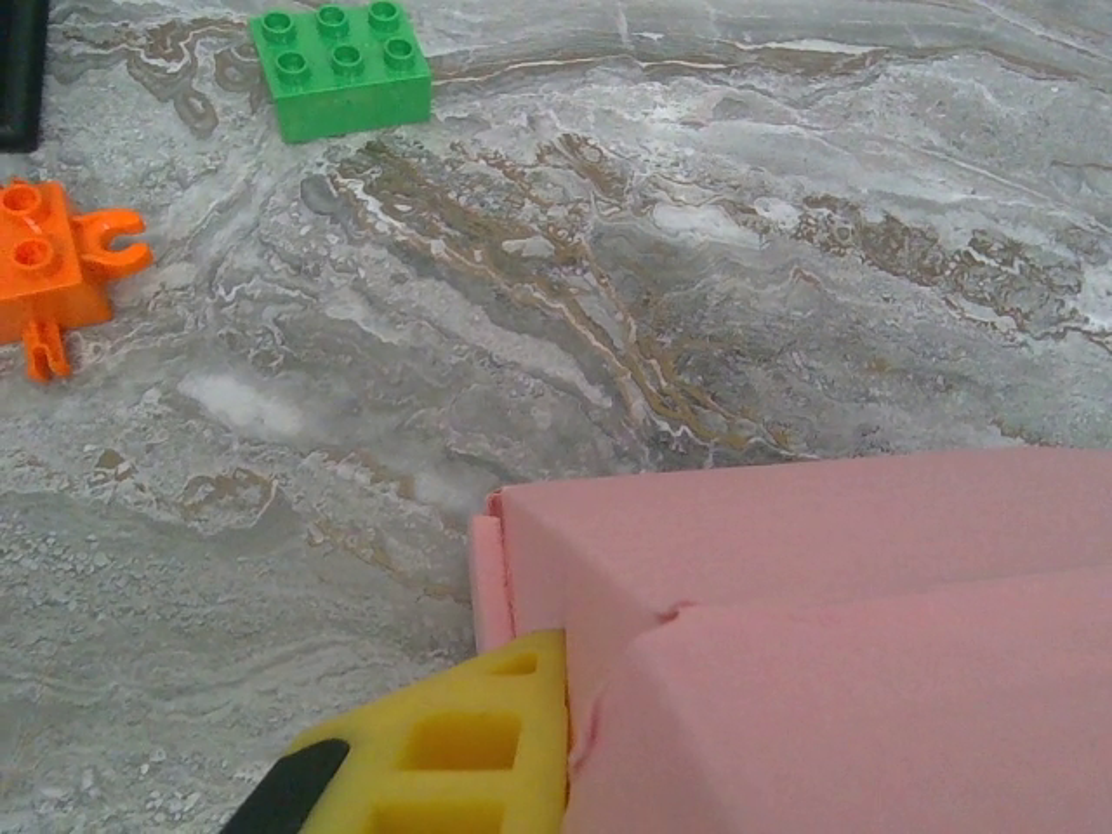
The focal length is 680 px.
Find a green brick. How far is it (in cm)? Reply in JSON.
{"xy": [344, 68], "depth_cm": 20.1}
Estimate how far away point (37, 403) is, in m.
0.171
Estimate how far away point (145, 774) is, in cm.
14.9
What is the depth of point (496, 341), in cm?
20.4
